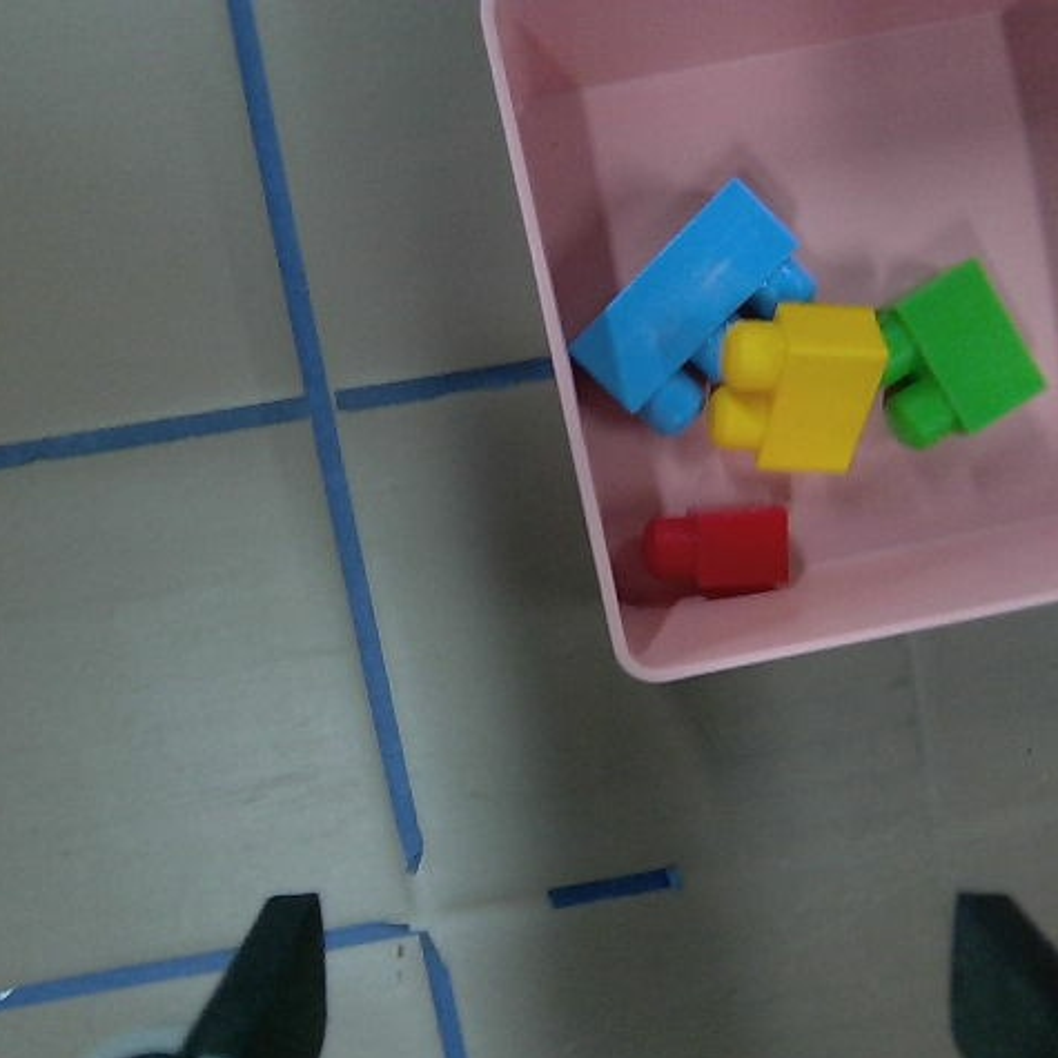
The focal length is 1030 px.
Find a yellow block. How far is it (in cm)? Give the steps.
Position in the image: (794, 399)
Endpoints: (778, 470), (815, 307)
Apparent size = √((815 − 778)² + (470 − 307)²) = 167 px
Real size ≈ 6.7 cm
Distance = focal length × real size ÷ apparent size = 1030 × 6.7 ÷ 167 = 41.3 cm
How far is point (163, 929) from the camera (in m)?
0.463
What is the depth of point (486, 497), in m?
0.450
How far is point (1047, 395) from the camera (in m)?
0.455
